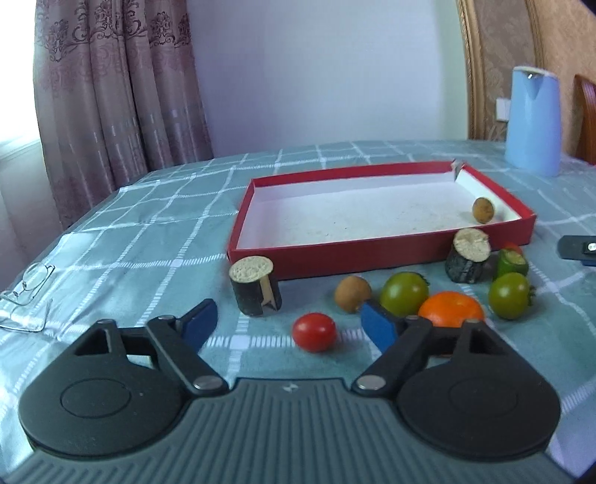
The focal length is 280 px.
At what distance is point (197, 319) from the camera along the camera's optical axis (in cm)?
11.8

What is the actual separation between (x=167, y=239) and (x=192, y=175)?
0.905 feet

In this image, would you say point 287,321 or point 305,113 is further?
point 305,113

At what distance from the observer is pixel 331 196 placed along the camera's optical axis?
0.37 metres

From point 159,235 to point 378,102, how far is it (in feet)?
3.44

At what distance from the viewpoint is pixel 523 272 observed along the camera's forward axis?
0.521 ft

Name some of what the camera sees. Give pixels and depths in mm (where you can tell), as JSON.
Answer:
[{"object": "red box", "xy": [328, 257], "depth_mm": 218}, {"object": "brown fruit", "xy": [352, 293], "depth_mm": 185}, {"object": "blue jug", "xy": [533, 121]}, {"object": "red tomato", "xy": [314, 332], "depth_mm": 160}]

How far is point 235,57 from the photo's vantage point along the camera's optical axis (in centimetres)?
108.0

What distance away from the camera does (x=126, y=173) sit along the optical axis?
2.691 ft

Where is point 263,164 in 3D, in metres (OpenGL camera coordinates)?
(-0.055, 0.147, -0.556)

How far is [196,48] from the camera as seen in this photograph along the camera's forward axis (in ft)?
3.56

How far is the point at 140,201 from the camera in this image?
1.566ft

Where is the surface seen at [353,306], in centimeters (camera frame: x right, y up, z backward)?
(4.4, -4.9, -18.5)

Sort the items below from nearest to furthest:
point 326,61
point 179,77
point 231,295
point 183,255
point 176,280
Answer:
1. point 231,295
2. point 176,280
3. point 183,255
4. point 326,61
5. point 179,77

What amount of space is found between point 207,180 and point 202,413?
50.9 cm

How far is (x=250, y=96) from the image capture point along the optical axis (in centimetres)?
117.1

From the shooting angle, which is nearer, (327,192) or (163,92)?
(327,192)

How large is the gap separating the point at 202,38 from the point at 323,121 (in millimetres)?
742
